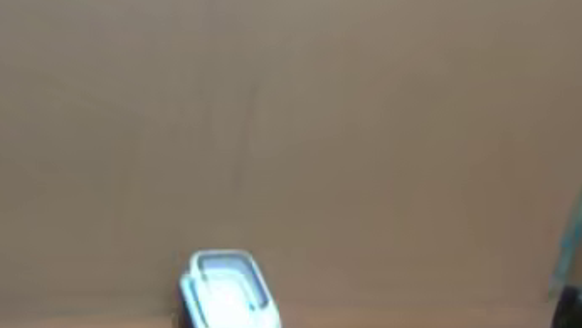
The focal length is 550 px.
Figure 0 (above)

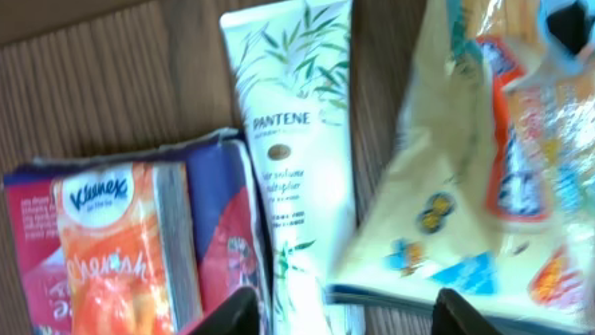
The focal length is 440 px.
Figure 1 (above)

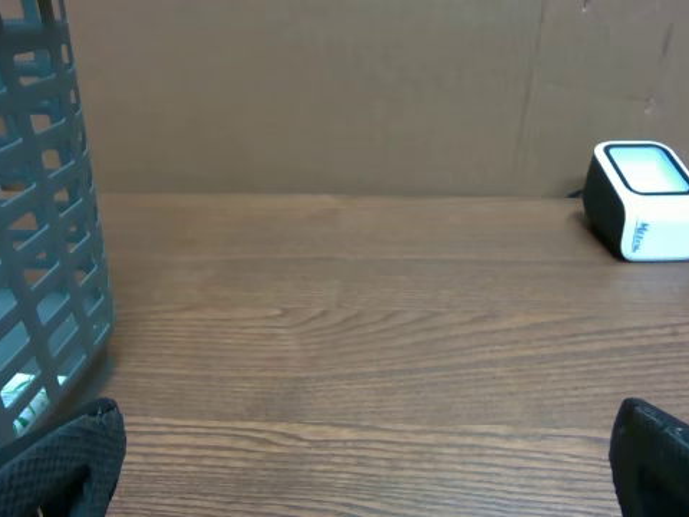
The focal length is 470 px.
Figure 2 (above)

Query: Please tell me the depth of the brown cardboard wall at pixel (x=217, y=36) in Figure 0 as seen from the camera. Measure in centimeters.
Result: 64.7
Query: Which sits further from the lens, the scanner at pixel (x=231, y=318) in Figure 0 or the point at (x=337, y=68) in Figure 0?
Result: point at (x=337, y=68) in Figure 0
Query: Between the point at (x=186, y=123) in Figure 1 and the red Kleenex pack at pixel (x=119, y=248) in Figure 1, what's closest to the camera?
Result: red Kleenex pack at pixel (x=119, y=248) in Figure 1
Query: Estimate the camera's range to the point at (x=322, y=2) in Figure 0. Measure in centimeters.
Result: 69.0
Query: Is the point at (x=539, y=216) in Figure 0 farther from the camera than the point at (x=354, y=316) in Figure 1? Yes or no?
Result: Yes.
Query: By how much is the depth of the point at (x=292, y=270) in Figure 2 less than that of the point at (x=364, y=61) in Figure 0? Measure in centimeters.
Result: 28.6
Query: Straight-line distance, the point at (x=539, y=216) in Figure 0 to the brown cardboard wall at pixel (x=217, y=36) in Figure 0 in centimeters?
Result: 68.6
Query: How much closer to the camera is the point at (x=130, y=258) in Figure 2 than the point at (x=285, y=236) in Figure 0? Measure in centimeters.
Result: 30.0
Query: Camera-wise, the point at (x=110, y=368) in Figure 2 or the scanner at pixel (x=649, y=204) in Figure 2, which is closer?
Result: point at (x=110, y=368) in Figure 2
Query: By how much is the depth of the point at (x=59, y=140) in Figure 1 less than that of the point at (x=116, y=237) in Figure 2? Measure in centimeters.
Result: 24.2
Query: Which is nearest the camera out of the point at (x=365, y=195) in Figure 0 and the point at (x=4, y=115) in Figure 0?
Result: point at (x=4, y=115) in Figure 0
